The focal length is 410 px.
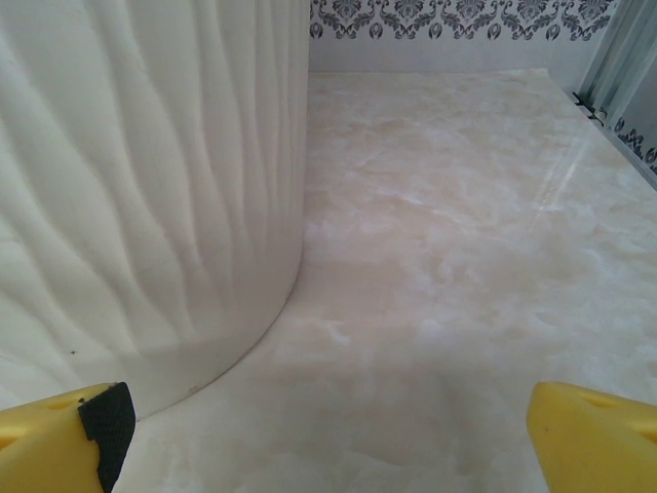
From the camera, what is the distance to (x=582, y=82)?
43.9 centimetres

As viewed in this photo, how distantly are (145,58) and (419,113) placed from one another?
323 mm

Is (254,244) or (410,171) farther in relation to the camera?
(410,171)

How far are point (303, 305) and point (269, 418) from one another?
0.206ft

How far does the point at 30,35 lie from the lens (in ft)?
0.218

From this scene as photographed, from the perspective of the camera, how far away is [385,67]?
42.8 cm

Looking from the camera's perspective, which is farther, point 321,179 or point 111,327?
point 321,179

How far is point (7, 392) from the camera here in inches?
5.23

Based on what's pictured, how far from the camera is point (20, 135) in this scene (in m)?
0.075

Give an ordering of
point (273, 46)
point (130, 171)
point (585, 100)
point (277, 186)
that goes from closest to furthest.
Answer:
1. point (130, 171)
2. point (273, 46)
3. point (277, 186)
4. point (585, 100)

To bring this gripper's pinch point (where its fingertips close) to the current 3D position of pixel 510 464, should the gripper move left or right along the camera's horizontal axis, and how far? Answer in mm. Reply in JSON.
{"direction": "right", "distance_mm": 74}

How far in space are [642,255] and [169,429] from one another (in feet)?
0.931

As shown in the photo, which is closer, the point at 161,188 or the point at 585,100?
the point at 161,188

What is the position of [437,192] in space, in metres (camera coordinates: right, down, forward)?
(0.078, -0.042, 0.290)

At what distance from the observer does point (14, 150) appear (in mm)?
76

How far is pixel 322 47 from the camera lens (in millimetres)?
413

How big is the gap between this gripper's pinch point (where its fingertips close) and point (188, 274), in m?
0.066

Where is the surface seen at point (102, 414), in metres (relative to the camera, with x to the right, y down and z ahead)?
(-0.046, 0.033, 0.082)

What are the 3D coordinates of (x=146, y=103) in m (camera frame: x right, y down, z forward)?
(-0.040, -0.033, 0.088)

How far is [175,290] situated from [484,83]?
15.77 inches

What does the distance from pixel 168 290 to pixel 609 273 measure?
24.3 cm

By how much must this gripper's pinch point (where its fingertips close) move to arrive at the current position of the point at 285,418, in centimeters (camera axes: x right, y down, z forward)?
(-1.9, 3.9, 8.4)

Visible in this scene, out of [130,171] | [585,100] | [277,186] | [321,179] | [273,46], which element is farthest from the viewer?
[585,100]

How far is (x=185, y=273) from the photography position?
0.424 feet

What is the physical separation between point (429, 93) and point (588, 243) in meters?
0.217

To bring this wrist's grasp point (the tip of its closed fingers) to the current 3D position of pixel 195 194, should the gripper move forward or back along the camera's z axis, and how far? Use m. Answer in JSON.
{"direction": "forward", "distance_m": 0.022}

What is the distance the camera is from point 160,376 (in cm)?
15.7
